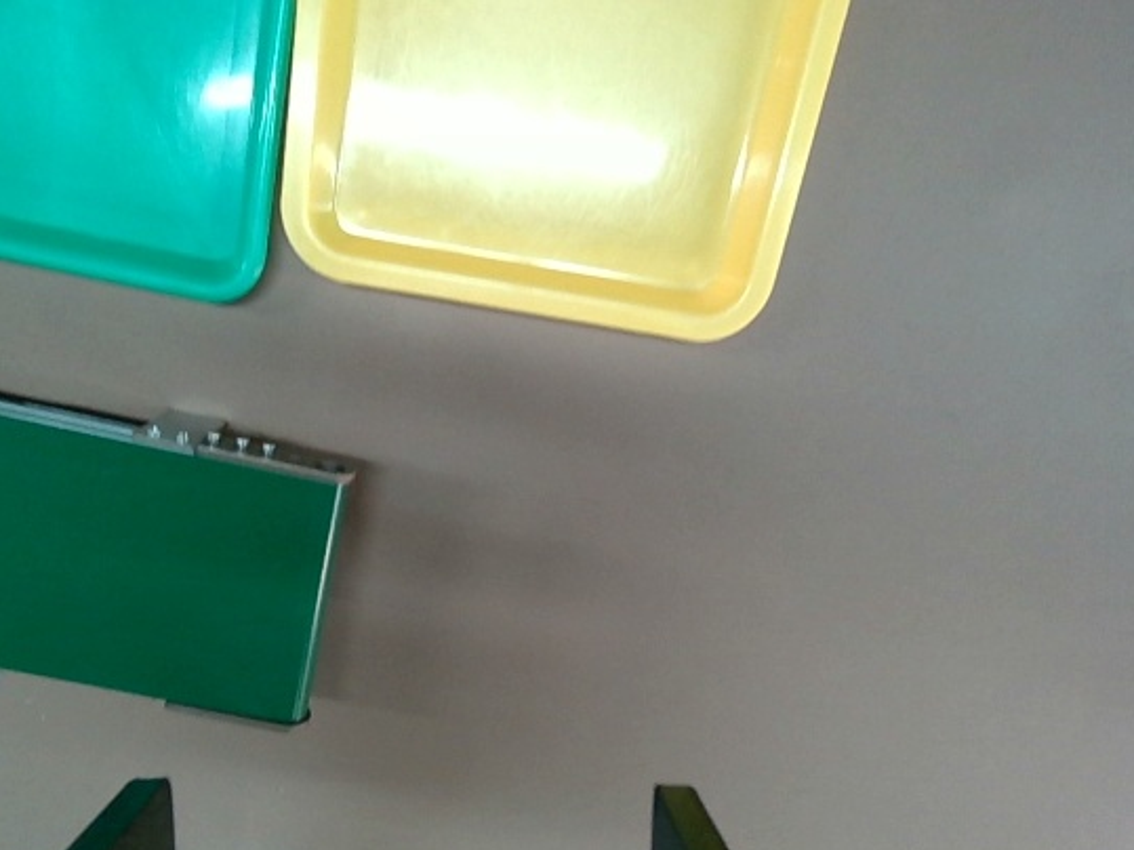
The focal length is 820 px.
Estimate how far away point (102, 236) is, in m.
0.450
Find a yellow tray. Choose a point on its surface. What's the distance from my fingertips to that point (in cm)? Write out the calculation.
Where the fingertips would meet: at (421, 804), depth ≈ 16.4 cm
Yellow tray: at (569, 158), depth ≈ 44.0 cm
Forward = object depth - fingertip depth = 44.0 - 16.4 = 27.6 cm
Right of the fingertips ≈ 6.2 cm
Down from the fingertips ≈ -24.9 cm
Distance = sqrt(forward^2 + right^2 + down^2) = sqrt(27.6^2 + 6.2^2 + (-24.9)^2) = 37.7 cm
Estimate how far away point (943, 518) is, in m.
0.508
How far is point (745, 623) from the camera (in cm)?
53.1
